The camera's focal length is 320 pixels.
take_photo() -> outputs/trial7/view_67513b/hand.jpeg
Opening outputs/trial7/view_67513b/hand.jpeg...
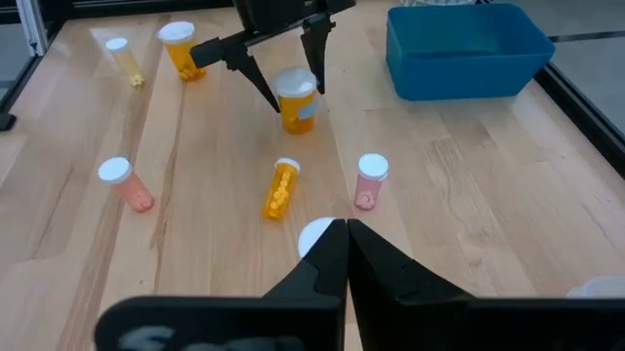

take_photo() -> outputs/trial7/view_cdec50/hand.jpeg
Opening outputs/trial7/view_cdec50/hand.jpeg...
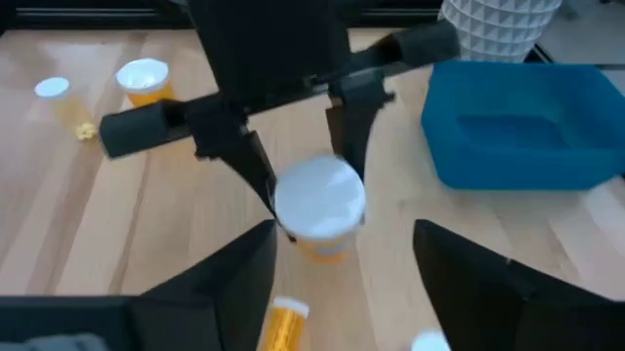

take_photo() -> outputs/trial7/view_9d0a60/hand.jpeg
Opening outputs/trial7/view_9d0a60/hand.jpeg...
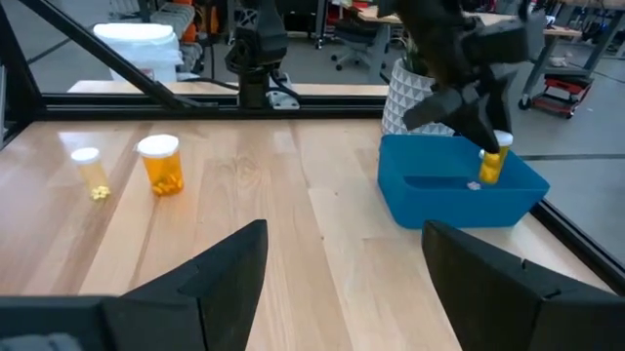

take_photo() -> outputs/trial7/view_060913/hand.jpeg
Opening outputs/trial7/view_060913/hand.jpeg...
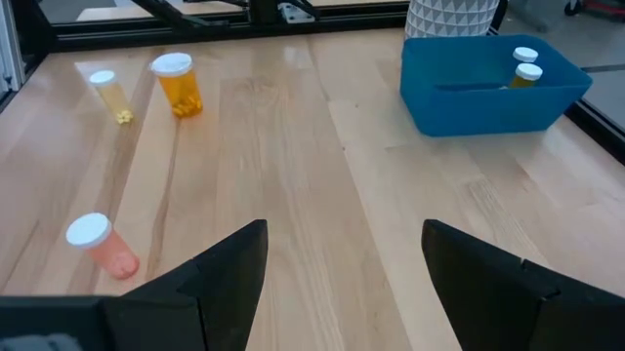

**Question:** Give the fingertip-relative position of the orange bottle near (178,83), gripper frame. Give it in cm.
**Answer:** 16.8 cm to the left; 3.0 cm up; 28.4 cm forward

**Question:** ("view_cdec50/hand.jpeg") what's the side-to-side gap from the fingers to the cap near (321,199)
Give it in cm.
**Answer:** 0.7 cm to the left

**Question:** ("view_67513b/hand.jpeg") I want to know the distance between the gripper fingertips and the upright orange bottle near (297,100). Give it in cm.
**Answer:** 25.3 cm

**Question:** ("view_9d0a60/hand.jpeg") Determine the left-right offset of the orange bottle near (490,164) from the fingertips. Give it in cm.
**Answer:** 20.5 cm to the right

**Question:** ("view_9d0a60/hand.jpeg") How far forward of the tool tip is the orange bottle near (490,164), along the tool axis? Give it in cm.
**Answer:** 27.0 cm

